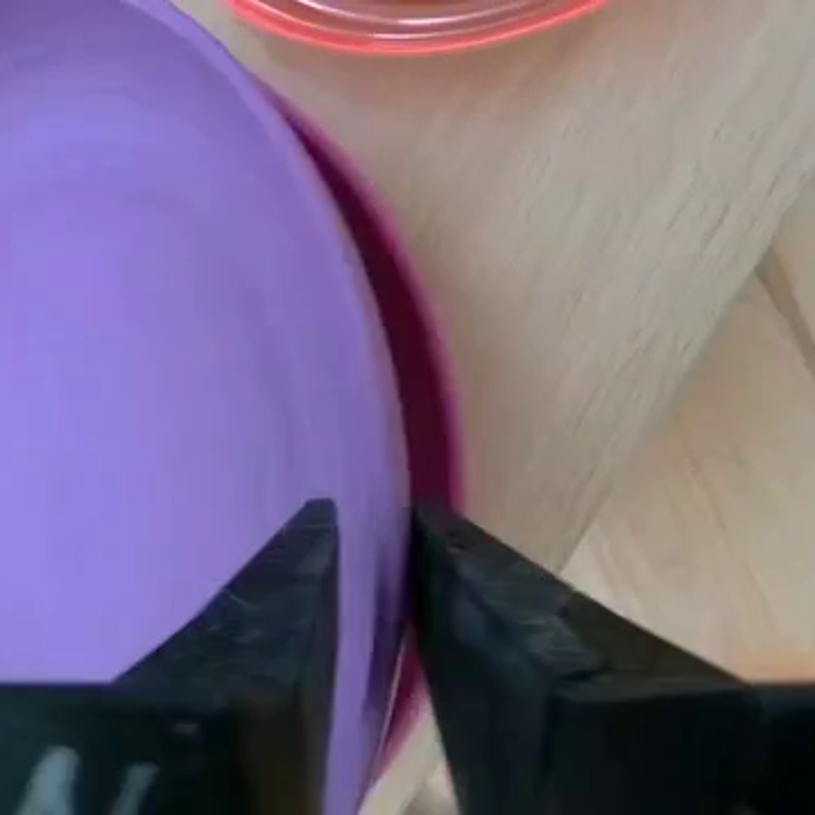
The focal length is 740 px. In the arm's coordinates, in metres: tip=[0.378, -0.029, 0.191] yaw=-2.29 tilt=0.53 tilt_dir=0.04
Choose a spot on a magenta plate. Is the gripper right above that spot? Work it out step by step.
Magenta plate: at (419, 385)
Spot straight below the gripper: (374, 543)
Error right in the picture ~ -0.001 m
Error up in the picture ~ 0.026 m
Picture right, in the arm's axes = (cos(yaw), sin(yaw)) = (cos(-2.29), sin(-2.29)) = (-0.659, -0.752)
Picture up, in the arm's axes = (-sin(yaw), cos(yaw)) = (0.752, -0.659)
Move = error right * picture right + error up * picture up = -0.001 * (-0.659, -0.752) + 0.026 * (0.752, -0.659) = (0.020, -0.016) m
Goal = tip + move = (0.378, -0.029) + (0.020, -0.016) = (0.398, -0.045) m
Length of the move = sqrt(0.020**2 + (-0.016)**2) = 0.026 m
Lined up (within 0.02 m)? 0.026 >= 0.02, so no
